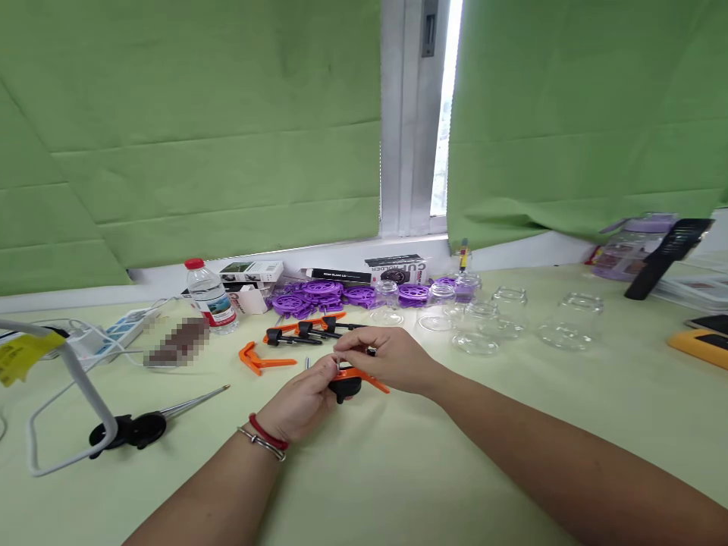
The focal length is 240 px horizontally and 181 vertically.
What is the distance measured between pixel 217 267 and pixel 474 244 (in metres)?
0.678

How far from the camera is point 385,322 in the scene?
0.529 metres

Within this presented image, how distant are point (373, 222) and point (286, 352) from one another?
0.491 meters

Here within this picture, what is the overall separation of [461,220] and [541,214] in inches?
8.13

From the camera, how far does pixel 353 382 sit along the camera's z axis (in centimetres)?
30.7

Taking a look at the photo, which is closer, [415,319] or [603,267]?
[415,319]

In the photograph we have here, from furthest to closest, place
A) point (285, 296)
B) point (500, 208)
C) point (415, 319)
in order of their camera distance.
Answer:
point (500, 208) > point (285, 296) > point (415, 319)

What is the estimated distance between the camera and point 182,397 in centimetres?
35.4

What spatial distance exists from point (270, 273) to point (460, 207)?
53.8cm

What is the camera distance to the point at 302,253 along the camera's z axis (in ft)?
2.138

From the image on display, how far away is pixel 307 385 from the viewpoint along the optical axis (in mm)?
268

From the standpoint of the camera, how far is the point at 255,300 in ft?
1.777

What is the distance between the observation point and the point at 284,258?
2.097 ft

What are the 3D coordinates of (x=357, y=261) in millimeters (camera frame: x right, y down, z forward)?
(-20, -42, 677)

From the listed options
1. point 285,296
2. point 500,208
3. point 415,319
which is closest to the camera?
point 415,319

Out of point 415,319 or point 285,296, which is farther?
point 285,296

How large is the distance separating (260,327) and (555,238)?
0.825m

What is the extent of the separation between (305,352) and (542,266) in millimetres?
746

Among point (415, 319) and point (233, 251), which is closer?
point (415, 319)

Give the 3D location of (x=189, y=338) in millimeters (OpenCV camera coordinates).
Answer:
(-380, 191, 474)

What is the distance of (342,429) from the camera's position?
0.303 metres

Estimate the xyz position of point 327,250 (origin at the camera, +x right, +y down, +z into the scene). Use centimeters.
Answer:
(-10.4, -8.4, 67.4)

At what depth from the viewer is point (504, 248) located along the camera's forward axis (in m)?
0.716
